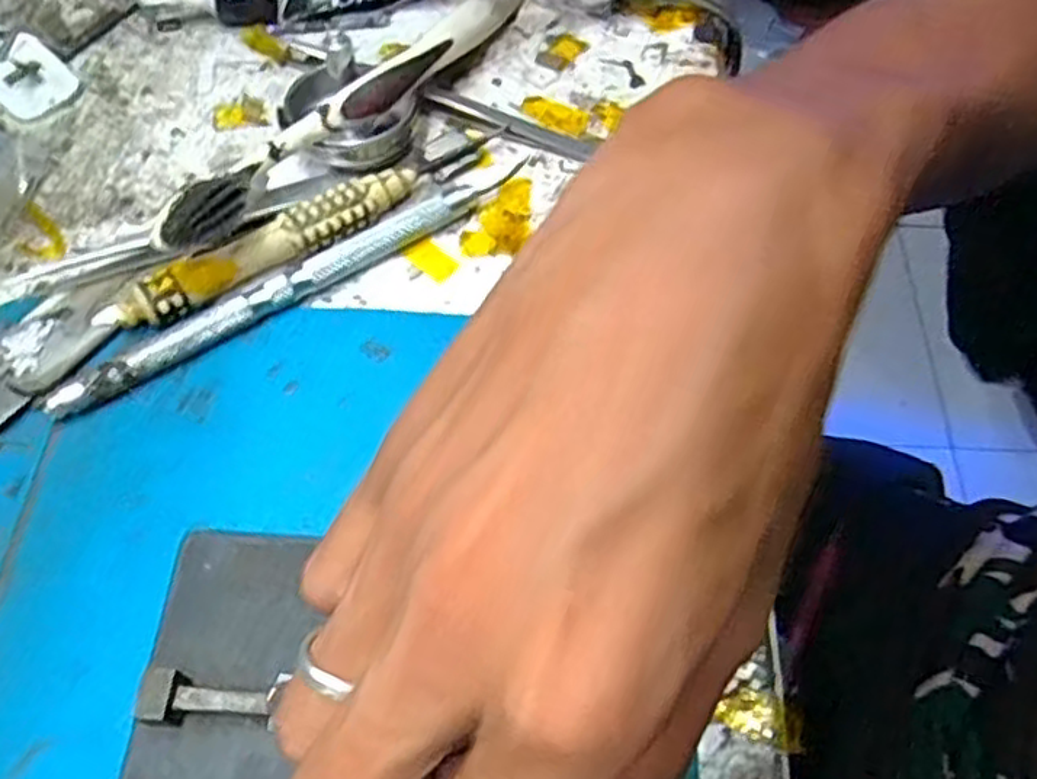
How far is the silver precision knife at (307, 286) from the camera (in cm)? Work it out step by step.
Edge pixels: (44, 410), (523, 164)
Real size across the view ≈ 15.5 cm
Size in pixels = √((523 − 44)² + (410 − 164)²) = 538 px
Focal length ≈ 860 px
Distance = focal length × real size / size in pixels = 860 × 15.5 / 538 = 24.8 cm
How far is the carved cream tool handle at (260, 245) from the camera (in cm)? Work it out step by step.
Edge pixels: (100, 325), (417, 172)
Real size across the view ≈ 10.1 cm
Size in pixels = √((417 − 100)² + (325 − 172)²) = 352 px
Distance = focal length × real size / size in pixels = 860 × 10.1 / 352 = 24.7 cm
